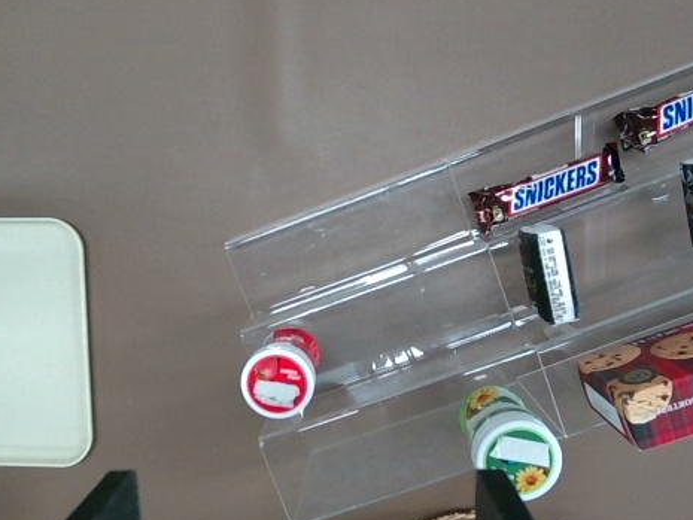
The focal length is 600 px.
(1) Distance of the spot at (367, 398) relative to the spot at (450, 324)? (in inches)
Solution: 4.3 in.
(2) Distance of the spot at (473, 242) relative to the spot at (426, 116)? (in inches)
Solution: 5.0 in.
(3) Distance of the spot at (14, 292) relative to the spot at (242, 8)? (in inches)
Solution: 14.2 in.
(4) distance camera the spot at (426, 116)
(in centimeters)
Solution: 56.4 cm.
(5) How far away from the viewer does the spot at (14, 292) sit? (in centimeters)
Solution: 60.2 cm.
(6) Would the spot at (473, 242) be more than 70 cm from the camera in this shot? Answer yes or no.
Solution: No.
